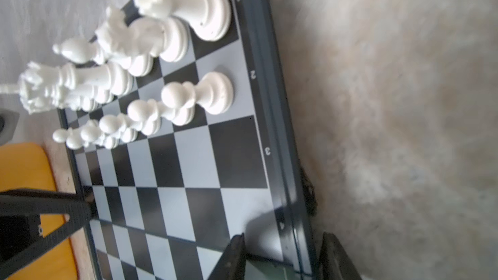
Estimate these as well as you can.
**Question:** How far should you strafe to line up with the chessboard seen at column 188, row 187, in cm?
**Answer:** left: 4.9 cm

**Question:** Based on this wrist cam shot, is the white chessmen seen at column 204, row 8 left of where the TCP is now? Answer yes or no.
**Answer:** yes

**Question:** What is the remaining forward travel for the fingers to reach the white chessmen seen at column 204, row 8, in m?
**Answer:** about 0.035 m

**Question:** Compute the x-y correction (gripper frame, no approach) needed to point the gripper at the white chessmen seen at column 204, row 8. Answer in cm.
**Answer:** left: 2.9 cm, up: 8.3 cm

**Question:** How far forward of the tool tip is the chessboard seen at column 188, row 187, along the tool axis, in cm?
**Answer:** about 3.2 cm

